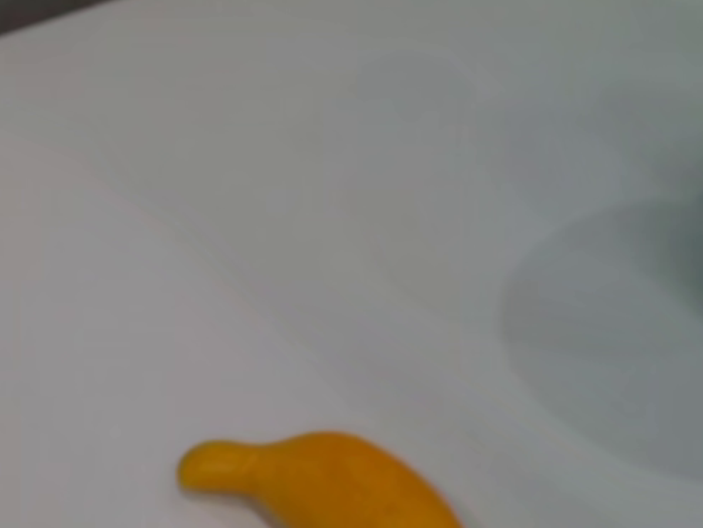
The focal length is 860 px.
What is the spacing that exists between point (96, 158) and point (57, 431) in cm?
13.3

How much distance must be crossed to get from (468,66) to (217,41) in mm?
127

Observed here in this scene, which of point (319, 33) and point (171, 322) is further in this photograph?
point (319, 33)

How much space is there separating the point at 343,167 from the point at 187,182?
2.70 inches

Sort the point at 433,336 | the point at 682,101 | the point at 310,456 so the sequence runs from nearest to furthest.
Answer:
the point at 310,456, the point at 433,336, the point at 682,101

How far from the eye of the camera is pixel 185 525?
273 mm

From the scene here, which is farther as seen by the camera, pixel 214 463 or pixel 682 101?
pixel 682 101

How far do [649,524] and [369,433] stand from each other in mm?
93

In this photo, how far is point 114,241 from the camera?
34.9 centimetres

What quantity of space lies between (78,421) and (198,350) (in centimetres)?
4.7

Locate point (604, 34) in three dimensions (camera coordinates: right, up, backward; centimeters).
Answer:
(13.2, 12.0, -45.8)

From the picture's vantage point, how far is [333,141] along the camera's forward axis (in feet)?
1.295

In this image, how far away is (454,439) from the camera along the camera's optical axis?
0.293 m

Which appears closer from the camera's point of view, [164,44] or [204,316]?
[204,316]

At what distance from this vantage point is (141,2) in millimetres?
454

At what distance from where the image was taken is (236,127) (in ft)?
1.303

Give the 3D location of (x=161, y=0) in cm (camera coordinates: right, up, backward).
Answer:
(-10.0, 13.8, -45.7)

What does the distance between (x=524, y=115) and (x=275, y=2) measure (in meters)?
0.152

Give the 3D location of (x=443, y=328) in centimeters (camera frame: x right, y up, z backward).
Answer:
(3.5, -2.4, -32.6)

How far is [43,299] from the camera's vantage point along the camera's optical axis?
0.328 meters

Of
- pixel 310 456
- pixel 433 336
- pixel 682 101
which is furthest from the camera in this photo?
pixel 682 101

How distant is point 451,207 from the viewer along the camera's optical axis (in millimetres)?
370

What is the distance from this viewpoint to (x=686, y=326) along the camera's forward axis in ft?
1.080
